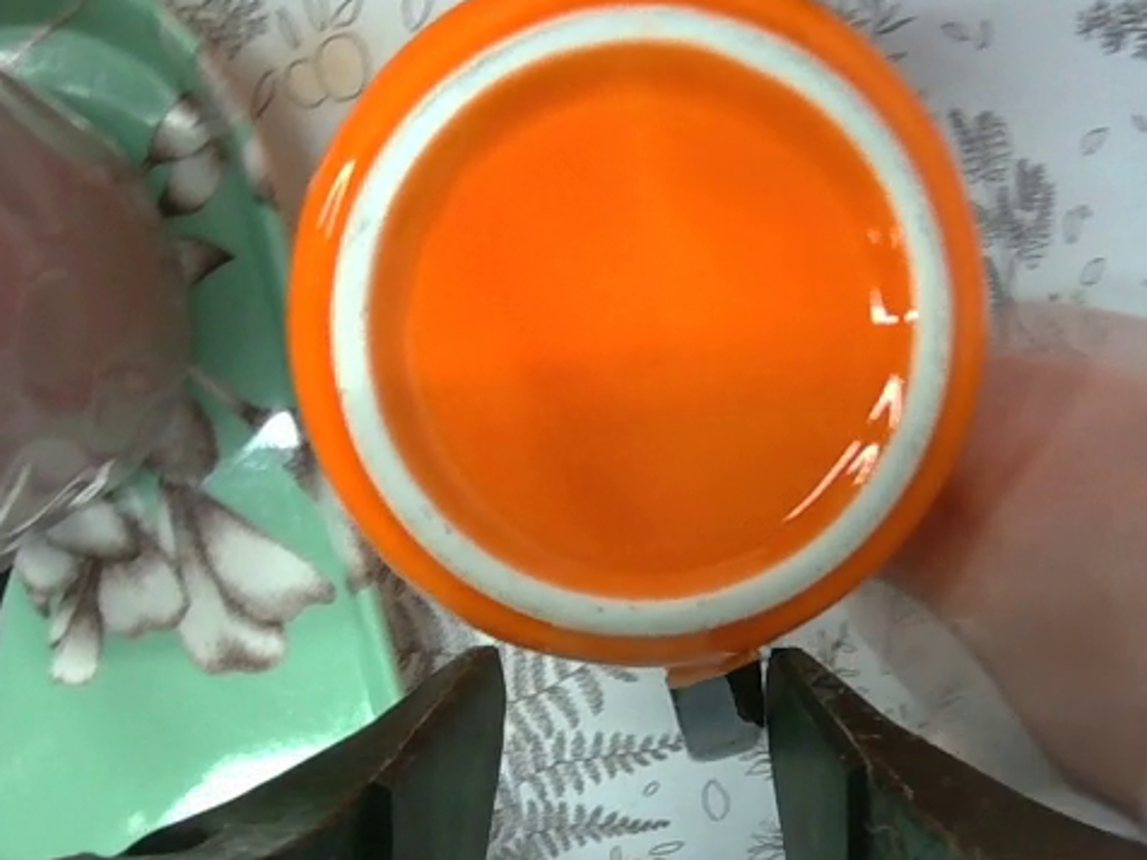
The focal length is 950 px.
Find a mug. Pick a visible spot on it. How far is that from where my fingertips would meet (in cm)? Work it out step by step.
Where the fingertips would meet: at (627, 675), depth ≈ 14.9 cm
Mug: at (637, 271), depth ≈ 10.4 cm
Ahead = object depth - fingertip depth = 10.4 - 14.9 = -4.5 cm
Right of the fingertips ≈ 0.2 cm
Down from the fingertips ≈ -5.0 cm
Distance = sqrt(ahead^2 + right^2 + down^2) = sqrt((-4.5)^2 + 0.2^2 + (-5.0)^2) = 6.7 cm
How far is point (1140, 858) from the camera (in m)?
0.068
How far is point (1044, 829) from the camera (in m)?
0.076
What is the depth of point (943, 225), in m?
0.103
